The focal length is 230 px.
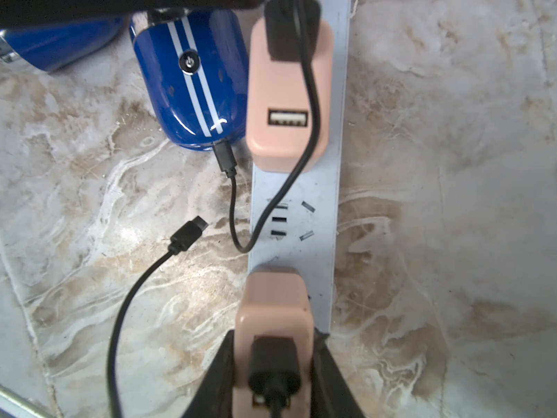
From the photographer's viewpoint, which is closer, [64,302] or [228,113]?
[228,113]

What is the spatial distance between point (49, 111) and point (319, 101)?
173mm

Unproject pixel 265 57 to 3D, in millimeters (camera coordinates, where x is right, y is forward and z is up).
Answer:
(-5, 79, 48)

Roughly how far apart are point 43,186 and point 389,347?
23.7cm

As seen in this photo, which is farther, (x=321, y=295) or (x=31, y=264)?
(x=31, y=264)

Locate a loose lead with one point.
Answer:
(188, 233)

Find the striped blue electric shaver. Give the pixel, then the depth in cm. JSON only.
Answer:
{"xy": [189, 80], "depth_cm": 10.9}

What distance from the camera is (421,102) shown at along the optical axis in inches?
5.66

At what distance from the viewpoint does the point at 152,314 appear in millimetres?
147

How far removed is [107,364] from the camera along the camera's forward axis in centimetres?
14.7

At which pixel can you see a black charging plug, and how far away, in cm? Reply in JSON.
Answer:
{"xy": [224, 160], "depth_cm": 12.4}

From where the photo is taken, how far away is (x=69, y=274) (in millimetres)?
146

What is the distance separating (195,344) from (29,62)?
17.7 centimetres

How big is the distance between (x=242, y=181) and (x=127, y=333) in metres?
0.117

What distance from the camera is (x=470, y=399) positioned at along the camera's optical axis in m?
0.150

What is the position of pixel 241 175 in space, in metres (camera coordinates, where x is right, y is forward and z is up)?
(-0.023, 0.144, 0.019)

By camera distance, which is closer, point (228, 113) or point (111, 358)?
point (228, 113)

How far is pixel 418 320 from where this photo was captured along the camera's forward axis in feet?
0.487

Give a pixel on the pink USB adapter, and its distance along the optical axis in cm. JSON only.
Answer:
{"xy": [287, 94], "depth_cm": 7.7}

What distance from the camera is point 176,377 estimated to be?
14.8 cm

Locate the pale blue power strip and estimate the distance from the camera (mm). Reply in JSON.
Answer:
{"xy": [305, 188], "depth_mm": 112}

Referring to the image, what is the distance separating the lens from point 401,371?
0.149 meters
